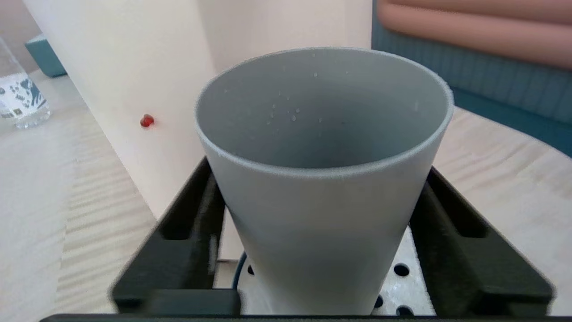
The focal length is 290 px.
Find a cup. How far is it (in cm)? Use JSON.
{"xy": [322, 119], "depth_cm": 12.7}
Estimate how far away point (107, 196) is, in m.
0.326
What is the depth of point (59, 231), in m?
0.293
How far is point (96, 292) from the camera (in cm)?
23.0
